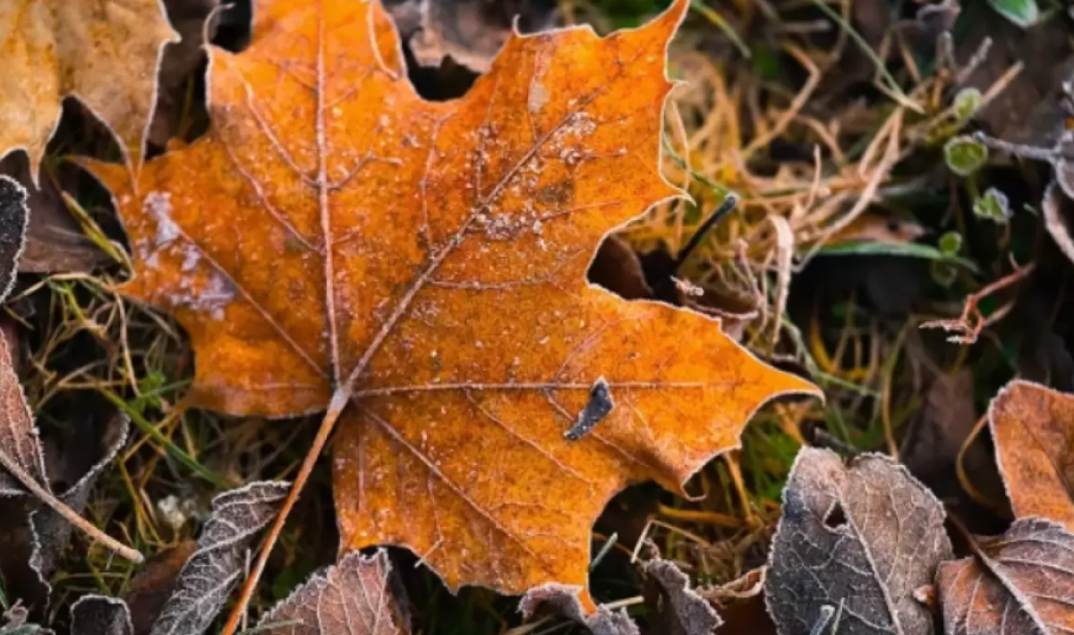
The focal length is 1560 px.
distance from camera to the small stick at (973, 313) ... 29.0 centimeters
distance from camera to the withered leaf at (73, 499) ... 25.2 centimeters
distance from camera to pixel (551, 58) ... 25.2 centimeters
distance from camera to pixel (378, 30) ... 26.6 centimeters
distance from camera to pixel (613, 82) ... 24.9 centimeters
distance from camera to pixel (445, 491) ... 25.1 centimeters
